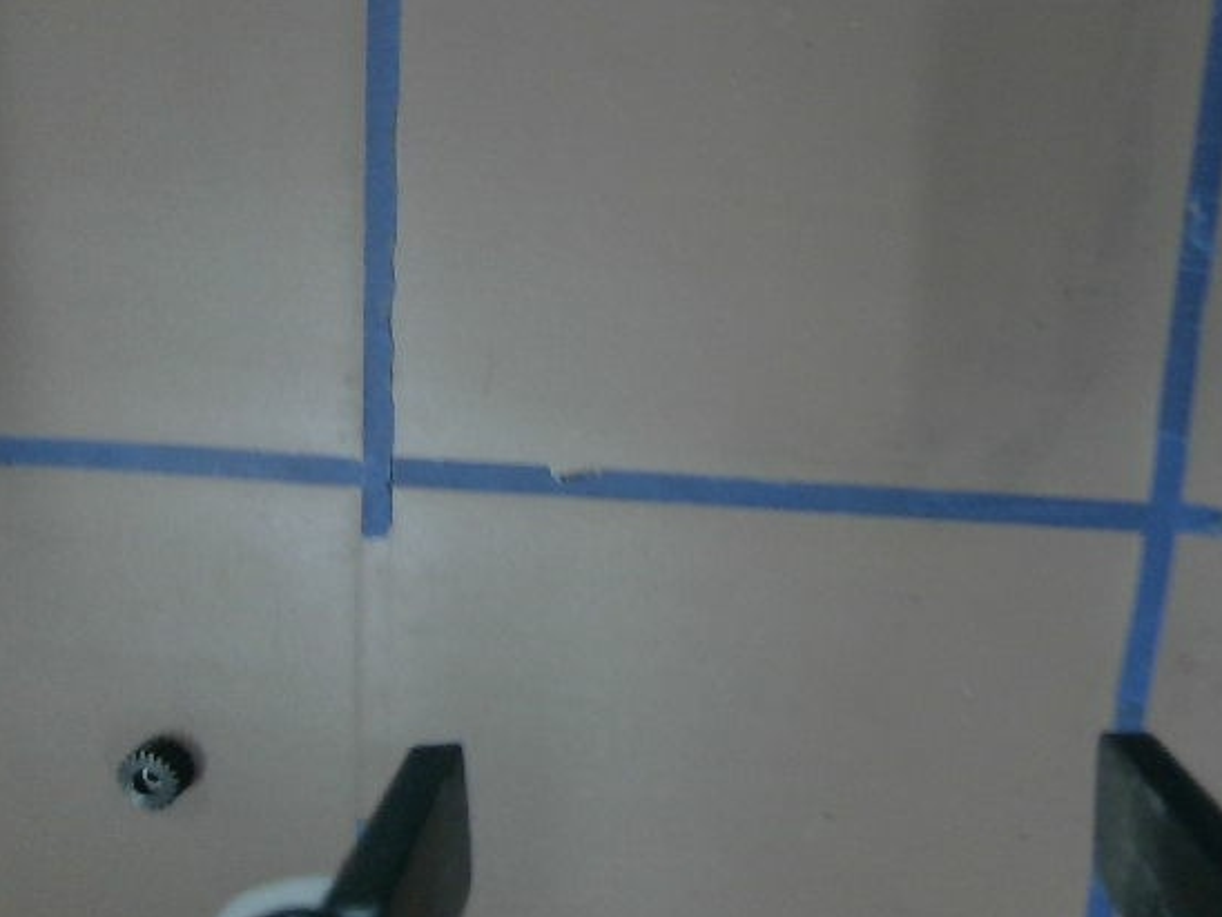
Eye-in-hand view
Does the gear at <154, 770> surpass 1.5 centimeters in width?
yes
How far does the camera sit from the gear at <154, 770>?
Maybe 13.5 inches.
